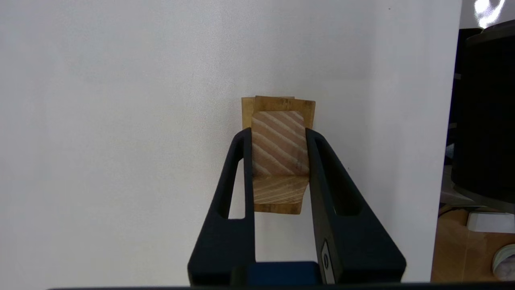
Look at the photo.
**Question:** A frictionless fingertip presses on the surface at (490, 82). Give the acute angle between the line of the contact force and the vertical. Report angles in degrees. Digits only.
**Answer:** 88

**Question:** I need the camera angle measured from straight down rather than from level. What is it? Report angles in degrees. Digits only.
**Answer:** 11

